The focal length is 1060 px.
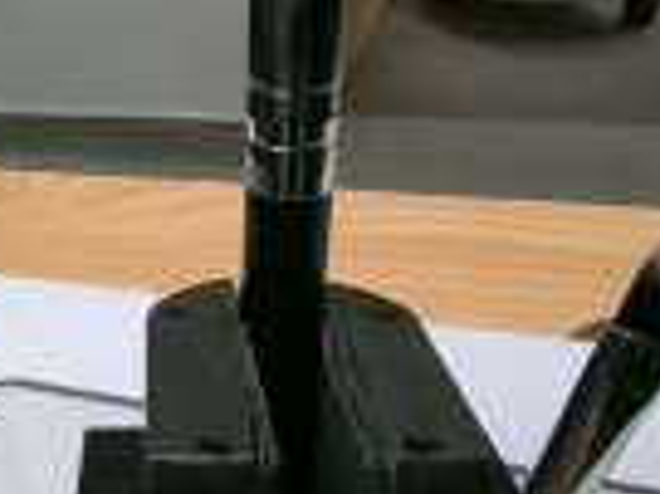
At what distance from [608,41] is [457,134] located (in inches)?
13.38

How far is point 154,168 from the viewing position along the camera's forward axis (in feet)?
4.97

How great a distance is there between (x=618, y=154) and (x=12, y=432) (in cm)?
139.6

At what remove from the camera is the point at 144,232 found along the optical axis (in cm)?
40.3

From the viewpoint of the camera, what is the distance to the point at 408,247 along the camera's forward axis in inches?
14.98

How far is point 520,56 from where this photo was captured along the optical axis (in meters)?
1.73

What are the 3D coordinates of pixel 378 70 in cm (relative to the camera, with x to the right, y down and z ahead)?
(7.1, -28.0, 175.1)

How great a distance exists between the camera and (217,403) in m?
0.09

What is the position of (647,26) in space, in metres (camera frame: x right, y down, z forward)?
(0.486, -0.340, 1.765)

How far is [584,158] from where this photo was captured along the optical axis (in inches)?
58.20

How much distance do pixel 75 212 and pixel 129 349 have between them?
4.63 inches

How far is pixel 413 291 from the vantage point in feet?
1.18

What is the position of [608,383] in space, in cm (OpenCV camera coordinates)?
(3.2, 1.6, 12.9)

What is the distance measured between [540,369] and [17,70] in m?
1.41

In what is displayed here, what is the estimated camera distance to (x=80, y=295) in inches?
13.67

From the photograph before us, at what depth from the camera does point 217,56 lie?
1480 mm
